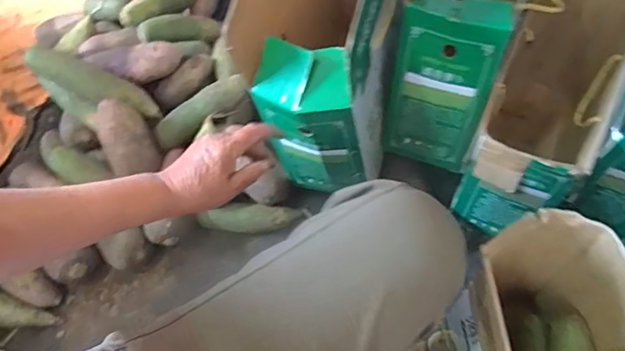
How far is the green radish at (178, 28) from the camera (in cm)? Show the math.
Edge pixels: (136, 28), (220, 29)
Physical size ≈ 16.8 cm
Size in the image = sqrt((220 - 136)^2 + (29 - 28)^2) = 84 px
Focal length ≈ 480 px
Distance from the camera = focal length * physical size / size in the image = 480 * 16.8 / 84 = 96.0 cm
